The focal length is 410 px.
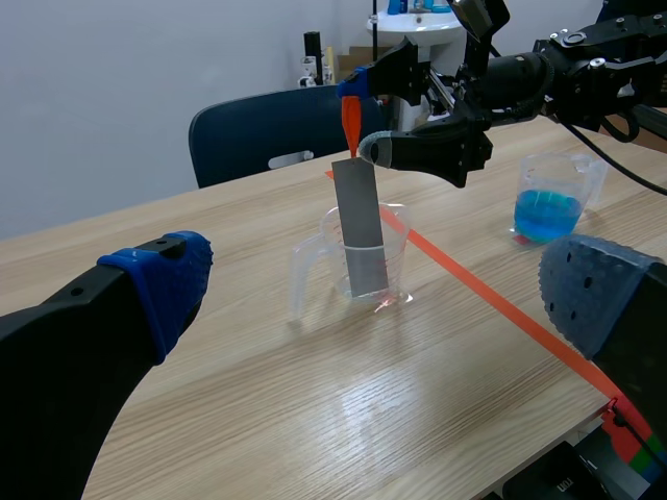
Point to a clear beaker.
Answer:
[318,255]

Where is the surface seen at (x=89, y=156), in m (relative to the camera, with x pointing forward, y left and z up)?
(1.281, 0.782, 0.318)

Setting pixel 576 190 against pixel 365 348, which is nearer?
pixel 365 348

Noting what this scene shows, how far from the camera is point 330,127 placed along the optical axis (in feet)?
3.026

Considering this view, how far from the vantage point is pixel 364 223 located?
1.473 ft

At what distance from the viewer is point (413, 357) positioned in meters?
0.389

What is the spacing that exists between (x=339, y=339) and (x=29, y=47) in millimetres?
1238

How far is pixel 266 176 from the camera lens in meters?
0.724

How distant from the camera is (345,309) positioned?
44.5 cm

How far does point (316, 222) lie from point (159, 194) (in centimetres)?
110.3

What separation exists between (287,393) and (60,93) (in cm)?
125.0

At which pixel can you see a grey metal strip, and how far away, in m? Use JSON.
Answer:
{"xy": [360, 224], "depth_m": 0.448}

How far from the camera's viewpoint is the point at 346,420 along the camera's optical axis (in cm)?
34.0

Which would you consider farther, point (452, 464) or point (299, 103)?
point (299, 103)

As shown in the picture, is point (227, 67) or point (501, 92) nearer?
point (501, 92)

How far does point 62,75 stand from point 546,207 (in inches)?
51.42

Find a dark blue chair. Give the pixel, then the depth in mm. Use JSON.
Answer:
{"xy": [262, 130], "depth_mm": 872}

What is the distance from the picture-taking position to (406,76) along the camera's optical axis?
38.1cm

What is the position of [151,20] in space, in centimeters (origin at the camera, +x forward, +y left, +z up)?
(124.3, 56.9, 72.8)

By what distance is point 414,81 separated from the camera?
38.2 cm
